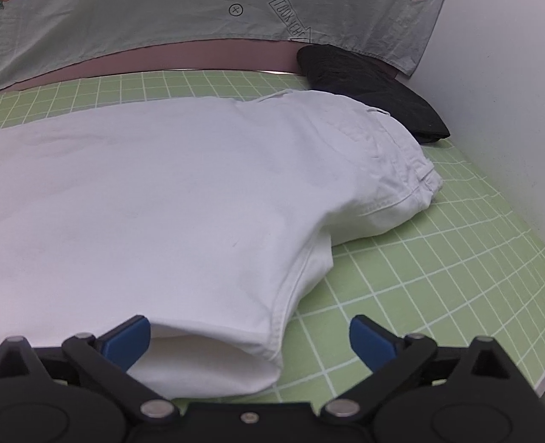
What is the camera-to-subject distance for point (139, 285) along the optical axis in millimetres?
191

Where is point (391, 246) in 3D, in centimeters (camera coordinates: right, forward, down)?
(12.1, 30.8, 2.5)

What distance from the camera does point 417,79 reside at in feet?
2.090

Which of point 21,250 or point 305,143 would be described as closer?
point 21,250

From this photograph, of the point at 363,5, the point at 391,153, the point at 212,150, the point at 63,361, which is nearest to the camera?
the point at 63,361

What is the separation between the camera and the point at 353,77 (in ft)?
1.778

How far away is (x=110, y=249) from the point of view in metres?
0.207

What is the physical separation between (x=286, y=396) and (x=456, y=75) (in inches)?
26.36

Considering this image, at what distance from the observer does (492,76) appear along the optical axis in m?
0.460

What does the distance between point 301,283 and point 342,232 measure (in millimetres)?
79

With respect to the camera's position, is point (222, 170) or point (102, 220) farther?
point (222, 170)

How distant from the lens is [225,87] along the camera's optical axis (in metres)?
0.498

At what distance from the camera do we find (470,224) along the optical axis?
38.3 cm

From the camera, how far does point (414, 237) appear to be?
32.8 cm

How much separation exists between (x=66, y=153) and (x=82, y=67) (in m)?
0.292

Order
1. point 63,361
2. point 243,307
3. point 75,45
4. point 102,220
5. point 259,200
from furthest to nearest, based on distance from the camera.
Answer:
1. point 75,45
2. point 259,200
3. point 102,220
4. point 243,307
5. point 63,361

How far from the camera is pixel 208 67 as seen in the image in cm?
55.3

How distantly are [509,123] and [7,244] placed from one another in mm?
734

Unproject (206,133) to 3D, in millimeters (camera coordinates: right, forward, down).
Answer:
(-71, 333, -97)

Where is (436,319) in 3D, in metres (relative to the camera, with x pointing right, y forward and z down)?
(0.152, 0.255, 0.087)

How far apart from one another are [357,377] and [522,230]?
444mm

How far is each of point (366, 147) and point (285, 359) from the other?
234mm

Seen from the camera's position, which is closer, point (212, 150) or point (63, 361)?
point (63, 361)
